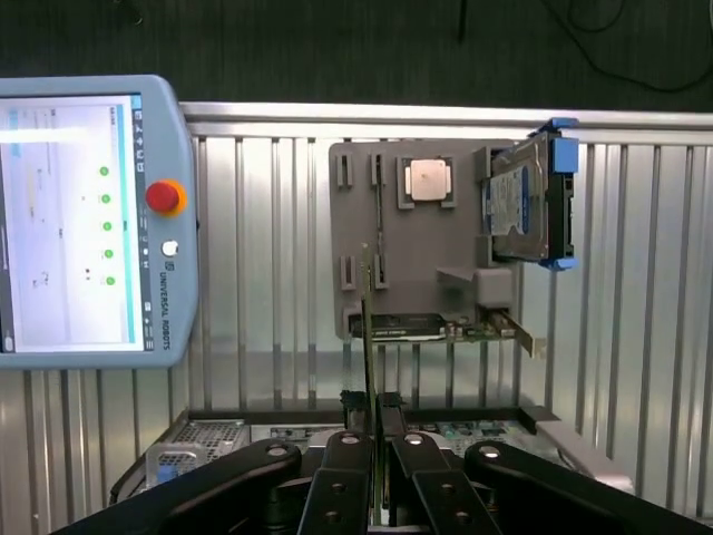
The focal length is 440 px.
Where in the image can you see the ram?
[368,324]

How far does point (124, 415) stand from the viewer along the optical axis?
0.488 m

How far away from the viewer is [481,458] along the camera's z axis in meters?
0.100

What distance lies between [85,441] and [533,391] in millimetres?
516

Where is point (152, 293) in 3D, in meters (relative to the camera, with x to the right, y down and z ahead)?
(-0.208, 0.022, 0.447)

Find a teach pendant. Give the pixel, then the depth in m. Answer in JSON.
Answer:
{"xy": [84, 223], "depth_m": 0.444}

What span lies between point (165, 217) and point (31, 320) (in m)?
0.181

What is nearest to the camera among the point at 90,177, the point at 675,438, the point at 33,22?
the point at 90,177

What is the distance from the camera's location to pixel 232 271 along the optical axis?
48.5 cm

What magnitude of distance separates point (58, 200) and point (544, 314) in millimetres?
541

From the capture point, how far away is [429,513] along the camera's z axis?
2.99 inches

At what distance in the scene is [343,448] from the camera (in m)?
0.104

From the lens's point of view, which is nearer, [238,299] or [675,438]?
[238,299]

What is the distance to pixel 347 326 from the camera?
1.494 ft

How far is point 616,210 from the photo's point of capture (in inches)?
19.85

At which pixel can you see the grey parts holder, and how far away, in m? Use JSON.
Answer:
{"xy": [417, 250], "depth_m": 0.484}

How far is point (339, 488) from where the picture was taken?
0.085m

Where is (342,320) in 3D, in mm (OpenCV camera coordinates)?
(-14, 53, 488)

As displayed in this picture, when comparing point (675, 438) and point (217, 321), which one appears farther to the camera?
point (675, 438)

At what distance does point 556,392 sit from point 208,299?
1.367 feet
